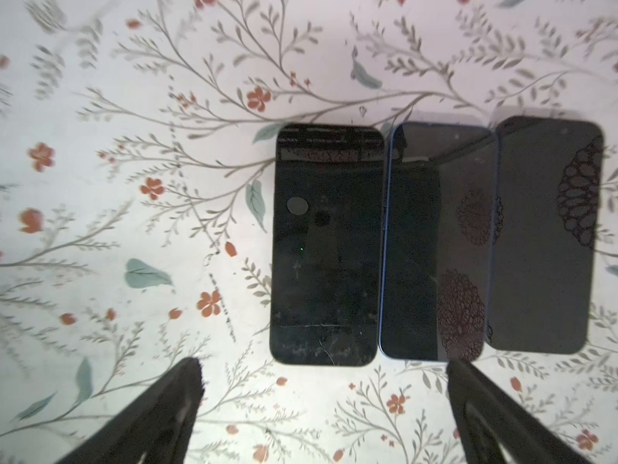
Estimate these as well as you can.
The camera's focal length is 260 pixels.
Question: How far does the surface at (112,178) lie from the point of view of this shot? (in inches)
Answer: I'd say 7.2 in.

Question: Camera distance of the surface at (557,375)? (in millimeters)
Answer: Somewhere near 175 mm.

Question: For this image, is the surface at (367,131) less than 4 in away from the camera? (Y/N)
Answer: N

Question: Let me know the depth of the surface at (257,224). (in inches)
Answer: It's roughly 7.1 in from the lens.

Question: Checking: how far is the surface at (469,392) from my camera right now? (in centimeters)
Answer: About 8.0 cm from the camera.

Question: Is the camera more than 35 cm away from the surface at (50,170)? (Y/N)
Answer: N

